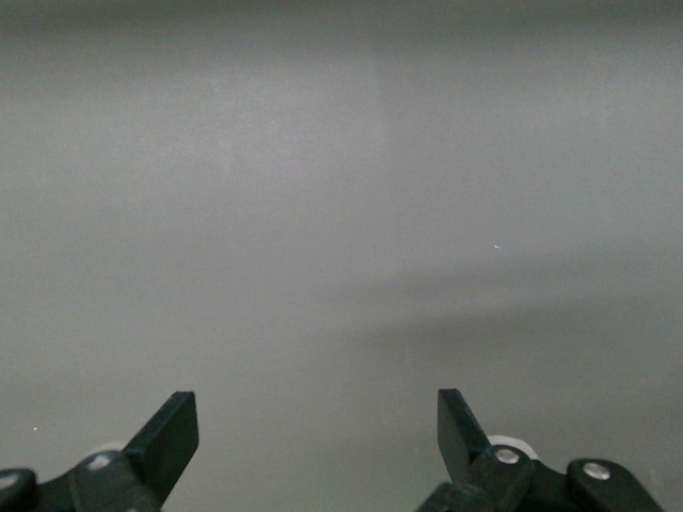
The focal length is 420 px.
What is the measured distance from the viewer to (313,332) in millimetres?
585

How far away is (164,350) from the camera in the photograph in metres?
0.590

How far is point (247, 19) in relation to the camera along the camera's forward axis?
20.27 inches

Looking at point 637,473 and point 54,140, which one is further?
point 637,473

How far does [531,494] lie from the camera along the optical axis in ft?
0.322

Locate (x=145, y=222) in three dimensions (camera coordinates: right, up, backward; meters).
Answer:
(-0.270, 0.052, -0.559)

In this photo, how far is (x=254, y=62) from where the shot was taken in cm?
52.3

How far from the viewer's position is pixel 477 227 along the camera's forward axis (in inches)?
22.01

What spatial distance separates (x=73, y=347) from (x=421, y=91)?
60.0cm

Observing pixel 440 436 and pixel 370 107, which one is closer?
pixel 440 436

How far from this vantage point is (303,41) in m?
0.519

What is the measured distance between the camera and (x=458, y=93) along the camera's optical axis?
1.736ft

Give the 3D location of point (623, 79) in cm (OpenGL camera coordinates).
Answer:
(35.7, 23.2, -52.5)

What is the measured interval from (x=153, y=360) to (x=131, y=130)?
0.319 meters

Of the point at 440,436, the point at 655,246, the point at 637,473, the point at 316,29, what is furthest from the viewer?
the point at 637,473

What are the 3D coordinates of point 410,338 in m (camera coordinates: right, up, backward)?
(0.093, -0.111, -0.586)

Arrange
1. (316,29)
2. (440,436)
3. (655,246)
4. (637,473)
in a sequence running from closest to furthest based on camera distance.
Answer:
1. (440,436)
2. (316,29)
3. (655,246)
4. (637,473)

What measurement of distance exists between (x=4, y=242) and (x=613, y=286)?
84.4cm

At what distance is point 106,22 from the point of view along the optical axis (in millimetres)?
516

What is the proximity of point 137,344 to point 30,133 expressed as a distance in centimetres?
31.3

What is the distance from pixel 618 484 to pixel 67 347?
2.238ft

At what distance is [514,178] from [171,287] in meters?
0.491

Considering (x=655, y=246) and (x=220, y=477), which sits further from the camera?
(x=220, y=477)
